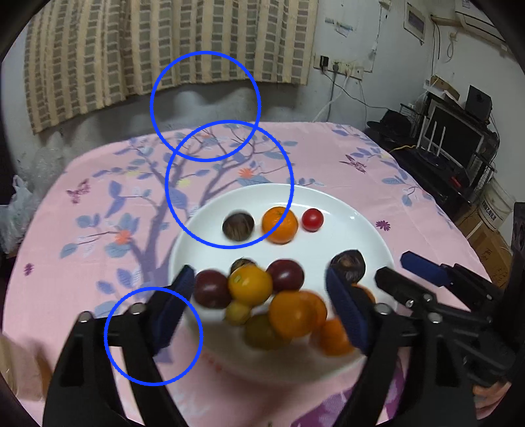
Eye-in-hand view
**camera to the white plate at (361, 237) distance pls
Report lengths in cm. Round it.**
25 centimetres

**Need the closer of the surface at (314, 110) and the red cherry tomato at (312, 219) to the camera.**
the red cherry tomato at (312, 219)

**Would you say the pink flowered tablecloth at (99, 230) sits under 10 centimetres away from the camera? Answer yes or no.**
no

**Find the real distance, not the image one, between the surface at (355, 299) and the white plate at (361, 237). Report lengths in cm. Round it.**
20 centimetres

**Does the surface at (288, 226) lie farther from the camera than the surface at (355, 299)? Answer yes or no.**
yes

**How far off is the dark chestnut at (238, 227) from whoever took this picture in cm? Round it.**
24 centimetres

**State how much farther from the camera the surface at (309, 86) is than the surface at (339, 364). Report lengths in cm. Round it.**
74 centimetres

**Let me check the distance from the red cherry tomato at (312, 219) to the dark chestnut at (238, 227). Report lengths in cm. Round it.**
10 centimetres

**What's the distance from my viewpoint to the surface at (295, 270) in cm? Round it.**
19 centimetres

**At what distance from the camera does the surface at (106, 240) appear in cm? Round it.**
23 centimetres

